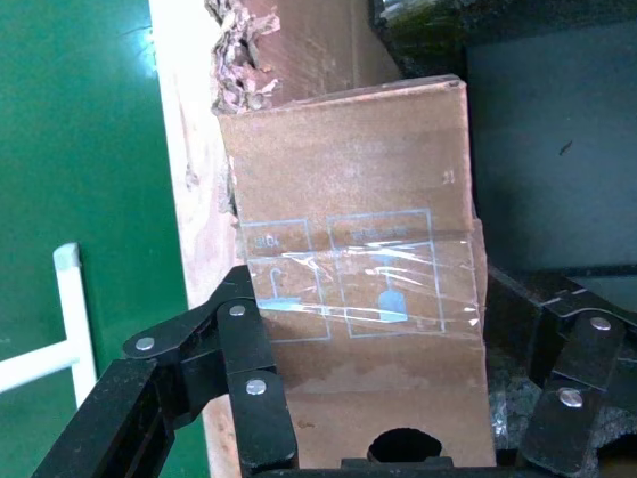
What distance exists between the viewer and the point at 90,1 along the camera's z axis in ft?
1.500

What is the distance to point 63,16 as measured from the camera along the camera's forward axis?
0.469 meters

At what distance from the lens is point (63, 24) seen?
0.471 metres

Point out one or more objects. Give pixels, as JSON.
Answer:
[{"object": "cardboard box", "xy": [352, 207]}]

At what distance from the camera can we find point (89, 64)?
0.468 meters
